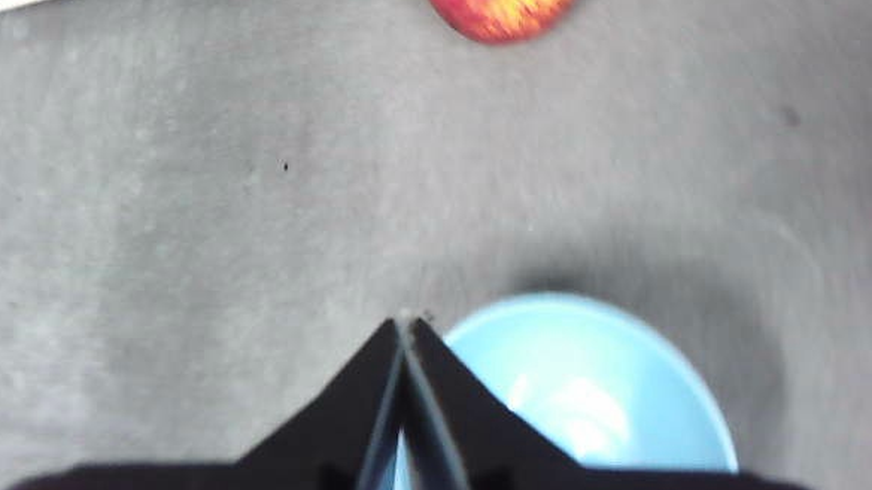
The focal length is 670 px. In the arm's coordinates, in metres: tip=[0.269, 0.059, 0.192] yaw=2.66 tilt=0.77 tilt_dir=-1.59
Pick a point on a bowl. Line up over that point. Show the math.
Bowl: at (591, 389)
Going straight down, the gripper lands at: (562, 379)
Error right in the image ≈ 0.010 m
Error up in the image ≈ -0.004 m
Image right, in the arm's axes = (cos(yaw), sin(yaw)) = (cos(2.66), sin(2.66)) = (-0.886, 0.463)
Image up, in the arm's axes = (-sin(yaw), cos(yaw)) = (-0.463, -0.886)
Move = error right * image right + error up * image up = 0.010 * (-0.886, 0.463) + (-0.004) * (-0.463, -0.886) = (-0.007, 0.008) m
Target = tip + move = (0.269, 0.059) + (-0.007, 0.008) = (0.262, 0.067) m
Distance to move = sqrt((-0.007)^2 + 0.008^2) = 0.011 m
Already lined up (within 0.02 m)? 0.011 < 0.02, so yes
